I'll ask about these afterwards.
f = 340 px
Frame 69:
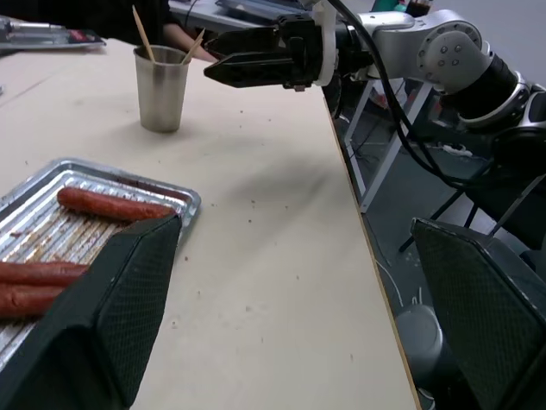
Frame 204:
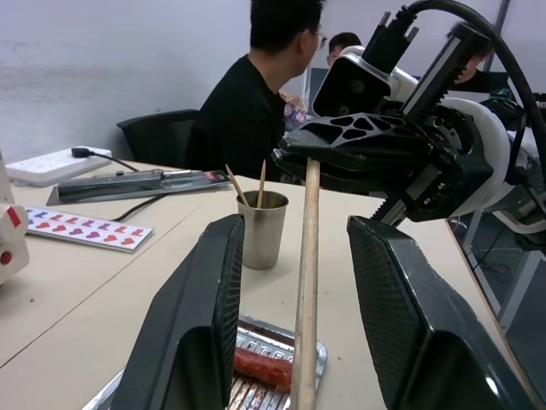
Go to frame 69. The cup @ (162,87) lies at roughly 15.4 inches from the camera.
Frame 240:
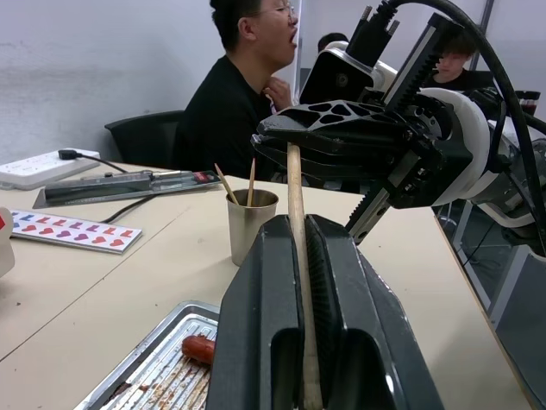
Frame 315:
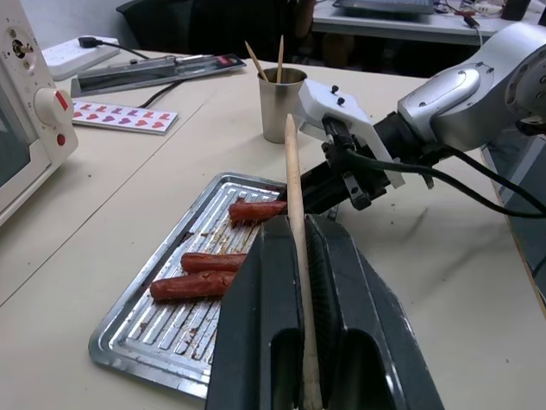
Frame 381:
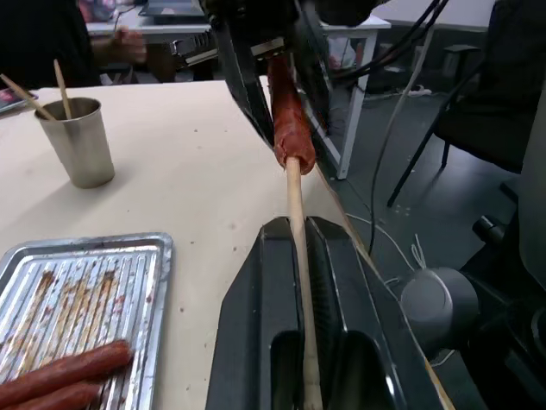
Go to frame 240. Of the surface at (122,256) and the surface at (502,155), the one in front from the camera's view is the surface at (502,155).
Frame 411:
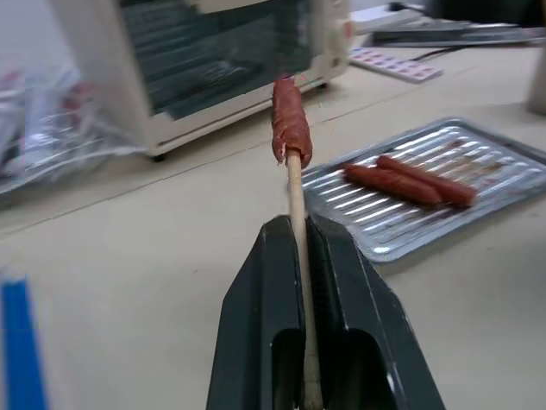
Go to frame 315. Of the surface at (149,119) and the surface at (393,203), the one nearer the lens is the surface at (393,203).
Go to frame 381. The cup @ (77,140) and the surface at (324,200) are 10.7 inches apart.
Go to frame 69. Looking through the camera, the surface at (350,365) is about 8.8 inches away.
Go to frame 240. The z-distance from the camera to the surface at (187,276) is 15.4 inches.
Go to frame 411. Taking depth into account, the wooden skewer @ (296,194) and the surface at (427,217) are 7.1 inches apart.
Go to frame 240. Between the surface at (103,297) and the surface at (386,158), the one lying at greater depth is the surface at (103,297).
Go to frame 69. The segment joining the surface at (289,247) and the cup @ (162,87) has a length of 9.6 inches.
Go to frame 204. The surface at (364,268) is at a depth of 3.4 inches.
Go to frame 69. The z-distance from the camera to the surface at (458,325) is 3.1 inches.
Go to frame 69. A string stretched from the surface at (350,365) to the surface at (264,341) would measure 2.3 inches.
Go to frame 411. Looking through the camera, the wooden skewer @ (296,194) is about 4.1 inches away.
